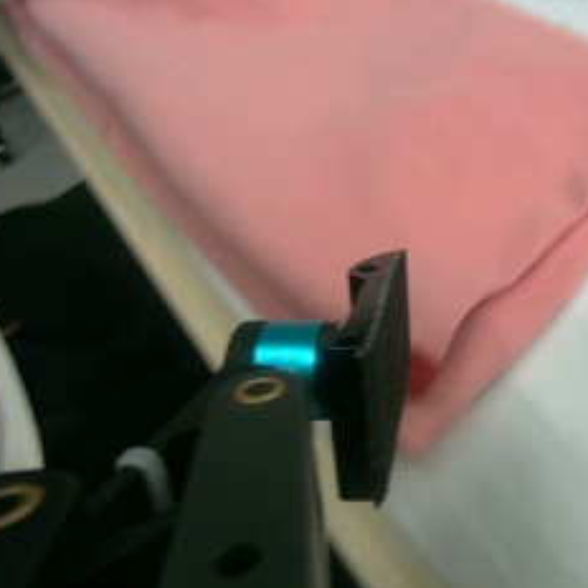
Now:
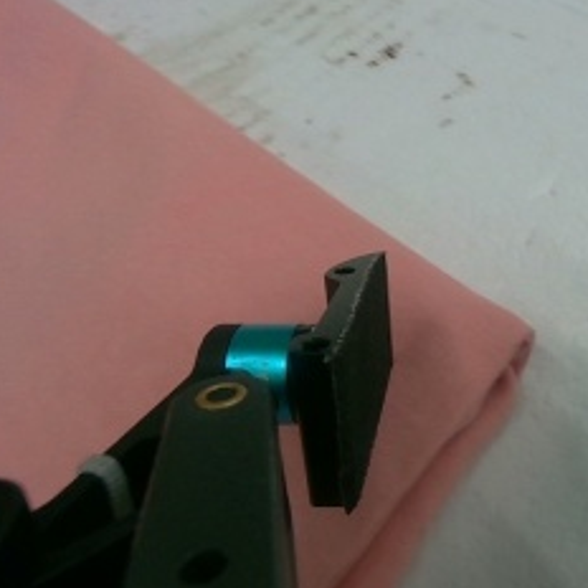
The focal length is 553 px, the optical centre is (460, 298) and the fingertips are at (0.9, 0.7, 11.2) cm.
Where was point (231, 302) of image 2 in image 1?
[553, 54]
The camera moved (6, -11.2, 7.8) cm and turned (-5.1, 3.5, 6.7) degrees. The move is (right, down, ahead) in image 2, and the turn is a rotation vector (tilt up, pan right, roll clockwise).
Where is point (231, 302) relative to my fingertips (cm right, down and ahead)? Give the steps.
Match in image 1: (553, 54)
Lens distortion: small
Corrected for the turn = (553, 54) rotated by (5.1, -3.5, -6.7) degrees = (489, -13)
Disparity in y = -13 - 302 = -315 px
Pixels from centre = -13 - 298 = -311 px
Depth = (focal length * move down - pixels from centre * move ahead) / disparity = (553 * (-11.2) - (-311) * 7.8) / (-315) = (-6193.6 - (-2425.8)) / (-315) = -3767.8 / (-315) = 12.0 cm
Right of the camera = (x - centre x) * depth / focal length = (231 - 460) * 12.0 / 553 = -5.0 cm
Down from the camera = (y - centre y) * depth / focal length = (302 - 298) * 12.0 / 553 = 0.1 cm
Offset = (right, down, depth) - fingertips = (-5.0, 0.1, 12.0) - (0.9, 0.7, 11.2) = (-5.9, -0.6, 0.8) cm
Between the fingers? no
